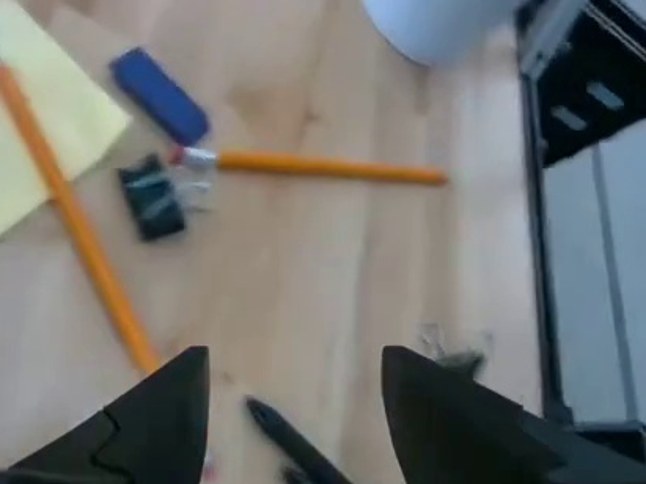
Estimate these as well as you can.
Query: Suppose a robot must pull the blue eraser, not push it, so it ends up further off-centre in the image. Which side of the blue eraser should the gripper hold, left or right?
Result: Left
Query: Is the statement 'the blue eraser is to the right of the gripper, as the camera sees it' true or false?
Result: False
